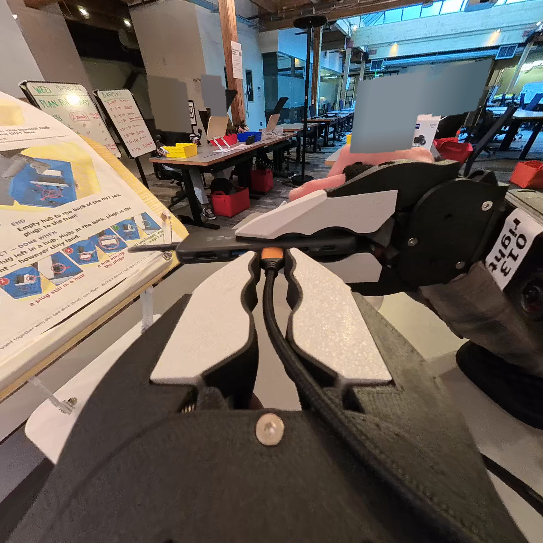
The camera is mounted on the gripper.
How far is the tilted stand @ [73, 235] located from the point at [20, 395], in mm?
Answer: 284mm
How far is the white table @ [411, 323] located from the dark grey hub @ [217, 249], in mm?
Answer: 413mm
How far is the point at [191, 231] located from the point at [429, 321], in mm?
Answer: 2532mm
